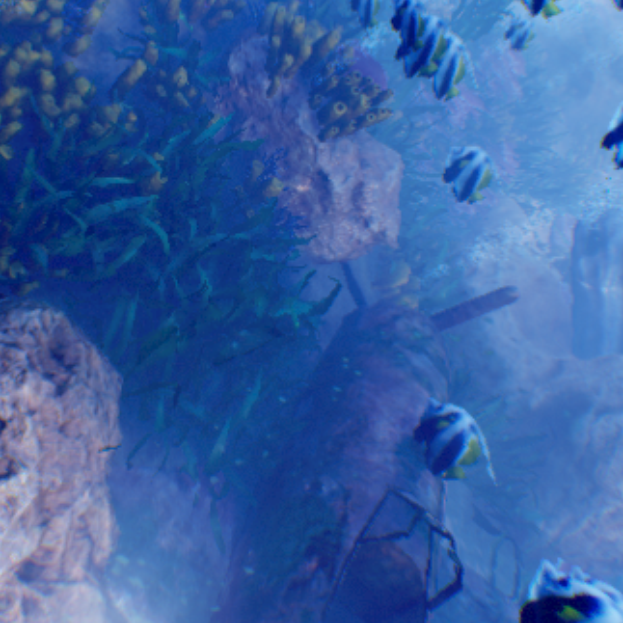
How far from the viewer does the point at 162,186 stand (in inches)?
230

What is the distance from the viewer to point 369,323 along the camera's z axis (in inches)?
291

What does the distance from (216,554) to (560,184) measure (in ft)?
43.7

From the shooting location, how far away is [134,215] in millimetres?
5227

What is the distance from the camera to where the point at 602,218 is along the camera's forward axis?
37.0 feet

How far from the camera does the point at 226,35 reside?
7.54m

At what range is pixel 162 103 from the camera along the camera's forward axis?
6535 millimetres

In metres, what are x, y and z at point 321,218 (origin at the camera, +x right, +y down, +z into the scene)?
(0.09, -1.17, 7.61)

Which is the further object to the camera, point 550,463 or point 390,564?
point 550,463

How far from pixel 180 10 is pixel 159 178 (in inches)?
99.5

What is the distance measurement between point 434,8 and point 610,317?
7491 millimetres

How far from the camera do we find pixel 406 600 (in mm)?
4982

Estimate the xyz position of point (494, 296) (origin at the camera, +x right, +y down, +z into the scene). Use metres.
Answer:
(2.12, -0.26, 7.86)

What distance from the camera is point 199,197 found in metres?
6.14

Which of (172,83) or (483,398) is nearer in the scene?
(172,83)

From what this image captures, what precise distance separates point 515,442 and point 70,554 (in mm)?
6874

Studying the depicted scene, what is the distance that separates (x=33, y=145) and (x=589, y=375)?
8.28 meters

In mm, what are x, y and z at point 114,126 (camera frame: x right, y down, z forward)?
(-1849, -1739, 5401)

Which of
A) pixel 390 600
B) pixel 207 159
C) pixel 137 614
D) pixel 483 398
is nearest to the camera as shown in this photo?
pixel 137 614

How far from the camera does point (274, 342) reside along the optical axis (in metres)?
6.25

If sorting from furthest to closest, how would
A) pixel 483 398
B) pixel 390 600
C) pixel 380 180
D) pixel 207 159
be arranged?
pixel 483 398 → pixel 380 180 → pixel 207 159 → pixel 390 600

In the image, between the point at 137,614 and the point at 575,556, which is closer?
the point at 137,614

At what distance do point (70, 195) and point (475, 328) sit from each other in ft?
24.1
